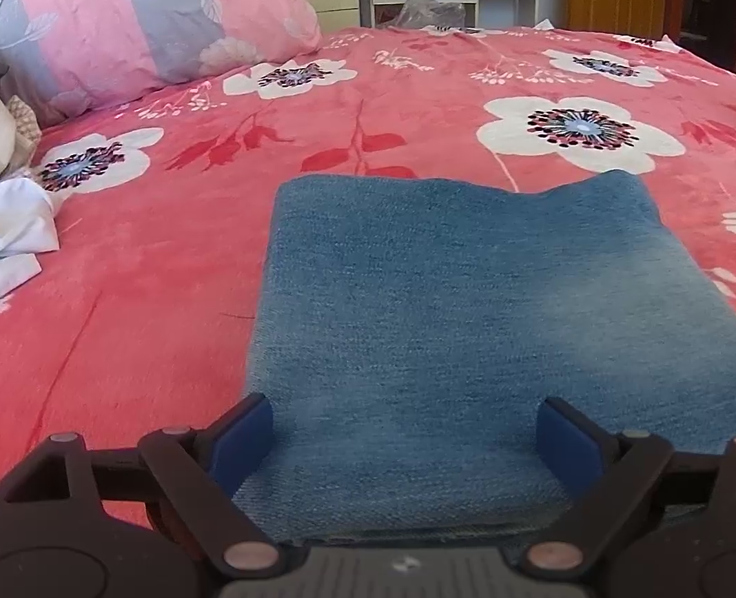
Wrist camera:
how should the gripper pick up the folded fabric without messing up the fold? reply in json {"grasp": "pinch all the folded layers together at one edge", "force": "gentle but firm", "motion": "lift slowly and keep it level", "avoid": "grabbing only the top layer"}
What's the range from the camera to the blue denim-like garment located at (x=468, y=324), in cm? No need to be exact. From the look of it, the blue denim-like garment located at (x=468, y=324) is 20 cm from the camera.
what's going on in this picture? a gripper with two open fingers is positioned over a folded piece of blue denim lying on a red floral blanket, with a pink and grey pillow behind it.
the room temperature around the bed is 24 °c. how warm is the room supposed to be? the room is at 24 °c.
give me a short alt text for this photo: folded blue denim on a red flowery bedspread, seen from above a robot gripper.
